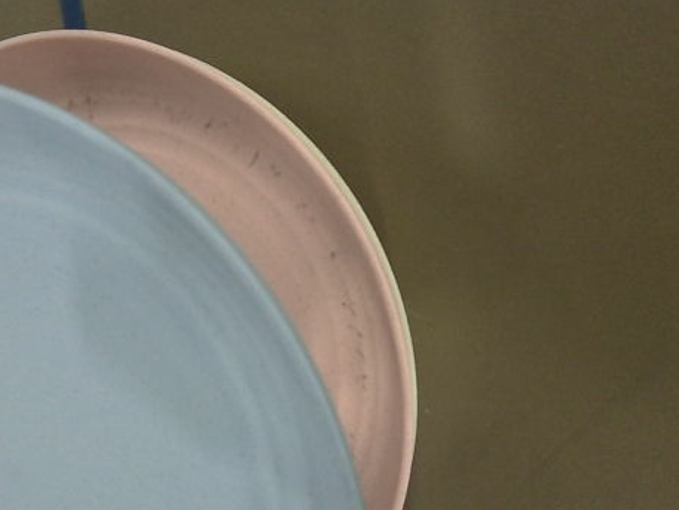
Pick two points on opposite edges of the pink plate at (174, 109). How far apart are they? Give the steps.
True size: about 16.6 cm
Edge pixels: (62, 31), (415, 423)
Size in pixels = sqrt((415 - 62)^2 + (423 - 31)^2) = 528 px
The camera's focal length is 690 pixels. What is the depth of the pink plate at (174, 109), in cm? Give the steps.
Depth = focal length * true size / size in pixels = 690 * 16.6 / 528 = 21.7 cm
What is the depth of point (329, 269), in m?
0.22
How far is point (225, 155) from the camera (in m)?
0.23
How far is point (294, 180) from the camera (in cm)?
21.5
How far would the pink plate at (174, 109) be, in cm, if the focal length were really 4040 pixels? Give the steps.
Depth = focal length * true size / size in pixels = 4040 * 16.6 / 528 = 127.0 cm
